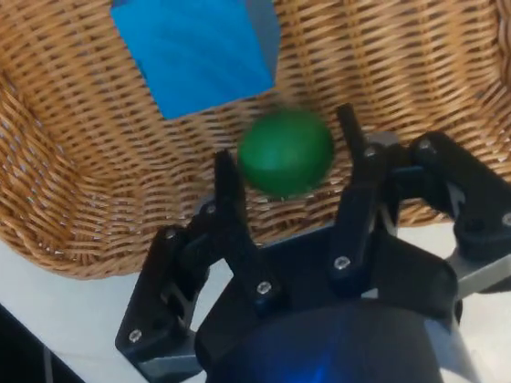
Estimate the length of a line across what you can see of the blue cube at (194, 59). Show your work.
Physical size ≈ 5.6 cm
Endpoints: (134, 59), (276, 59)
Size in pixels = 276 − 134 = 142 px
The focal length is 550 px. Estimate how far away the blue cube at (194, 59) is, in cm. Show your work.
Distance from the camera = focal length × physical size / size in pixels = 550 × 5.6 / 142 = 21.7 cm
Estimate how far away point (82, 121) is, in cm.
31.2
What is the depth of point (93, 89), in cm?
29.4
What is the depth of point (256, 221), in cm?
29.9
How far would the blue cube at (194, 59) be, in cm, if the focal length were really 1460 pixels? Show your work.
Distance from the camera = focal length × physical size / size in pixels = 1460 × 5.6 / 142 = 57.6 cm
